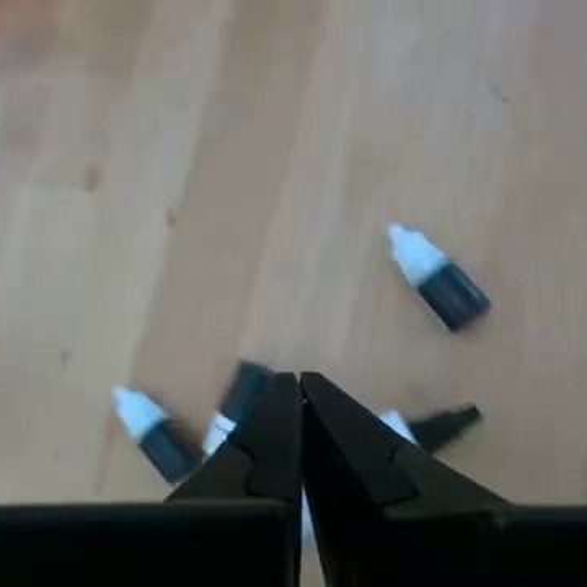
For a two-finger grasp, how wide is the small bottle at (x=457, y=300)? ~1.5 cm
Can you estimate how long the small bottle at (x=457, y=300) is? ~4.9 cm
